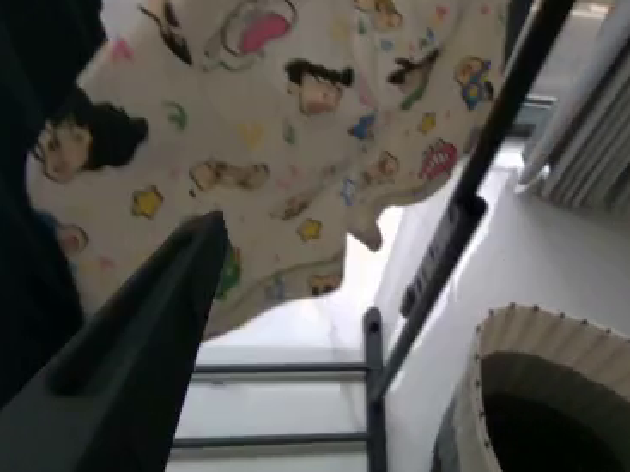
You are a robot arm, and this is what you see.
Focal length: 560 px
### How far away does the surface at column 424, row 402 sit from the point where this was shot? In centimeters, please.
Around 123.9 centimeters.

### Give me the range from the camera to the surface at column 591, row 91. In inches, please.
Around 48.4 inches.

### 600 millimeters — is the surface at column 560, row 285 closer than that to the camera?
No.

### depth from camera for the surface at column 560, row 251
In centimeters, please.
Around 143.5 centimeters.

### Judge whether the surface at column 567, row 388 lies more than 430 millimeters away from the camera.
Yes.

